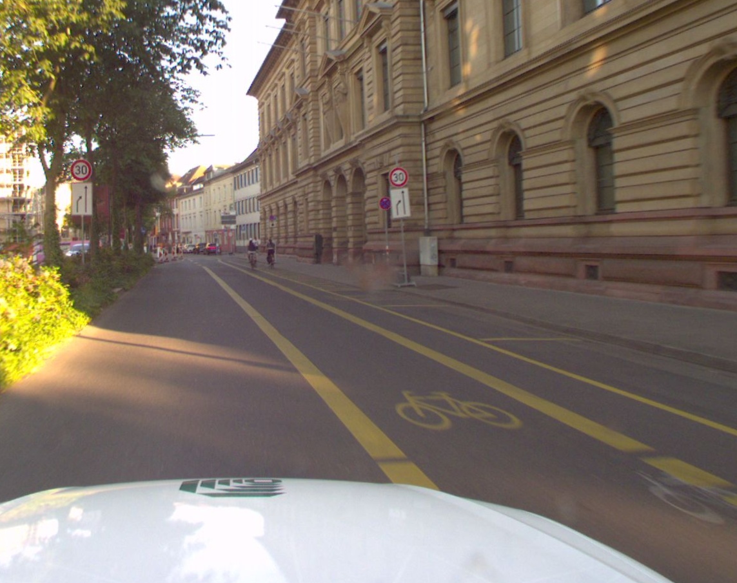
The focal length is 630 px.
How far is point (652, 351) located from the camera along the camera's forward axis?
31.9 feet

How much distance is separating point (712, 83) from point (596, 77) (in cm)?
271

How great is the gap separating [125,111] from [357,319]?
11.5 m

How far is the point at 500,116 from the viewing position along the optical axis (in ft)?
62.5

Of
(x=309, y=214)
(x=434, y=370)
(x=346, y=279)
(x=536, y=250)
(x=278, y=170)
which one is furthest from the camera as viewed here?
(x=278, y=170)

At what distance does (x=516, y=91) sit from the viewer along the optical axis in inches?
714

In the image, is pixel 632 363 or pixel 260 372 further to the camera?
pixel 632 363

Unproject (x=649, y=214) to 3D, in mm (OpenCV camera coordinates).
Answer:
(5329, -1561, 13998)

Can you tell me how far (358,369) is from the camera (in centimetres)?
757

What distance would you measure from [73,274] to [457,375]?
9566mm

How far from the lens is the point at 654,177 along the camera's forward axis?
14.0m

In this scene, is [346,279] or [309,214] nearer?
[346,279]

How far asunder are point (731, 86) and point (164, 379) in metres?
11.5

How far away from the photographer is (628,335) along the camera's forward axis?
33.8ft

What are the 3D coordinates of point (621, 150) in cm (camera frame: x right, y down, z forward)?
(513, -301, 1472)

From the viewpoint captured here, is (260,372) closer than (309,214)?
Yes

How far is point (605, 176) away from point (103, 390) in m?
13.5

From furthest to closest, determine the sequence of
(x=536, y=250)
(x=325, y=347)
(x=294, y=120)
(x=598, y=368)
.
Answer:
(x=294, y=120), (x=536, y=250), (x=325, y=347), (x=598, y=368)

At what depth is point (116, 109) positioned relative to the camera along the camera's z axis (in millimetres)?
18581

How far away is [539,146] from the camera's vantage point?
17294 mm

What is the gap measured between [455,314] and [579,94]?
20.1 feet

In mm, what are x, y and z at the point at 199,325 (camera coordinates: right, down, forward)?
(-3071, 627, 10946)

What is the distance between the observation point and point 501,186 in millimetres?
19530
